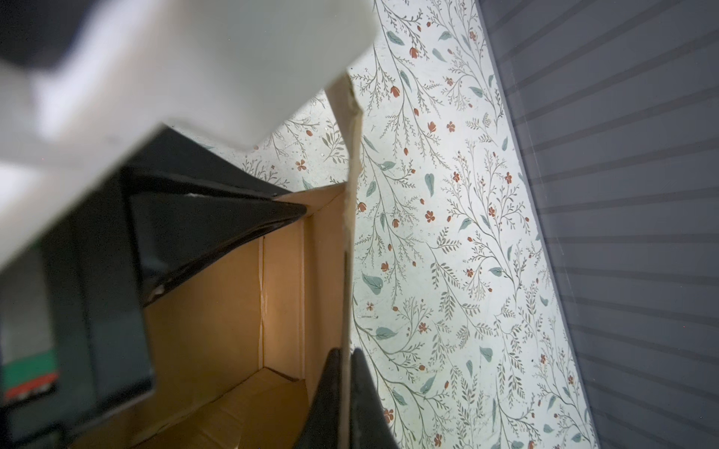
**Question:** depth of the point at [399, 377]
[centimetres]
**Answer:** Around 31.8 centimetres

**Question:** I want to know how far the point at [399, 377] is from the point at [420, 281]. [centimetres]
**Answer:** Around 11.6 centimetres

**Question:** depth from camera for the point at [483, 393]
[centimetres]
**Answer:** Around 37.4 centimetres

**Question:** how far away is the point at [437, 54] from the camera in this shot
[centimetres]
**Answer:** Around 39.8 centimetres

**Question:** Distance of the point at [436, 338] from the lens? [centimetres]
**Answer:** Around 34.7 centimetres

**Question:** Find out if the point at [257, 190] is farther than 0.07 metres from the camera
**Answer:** Yes

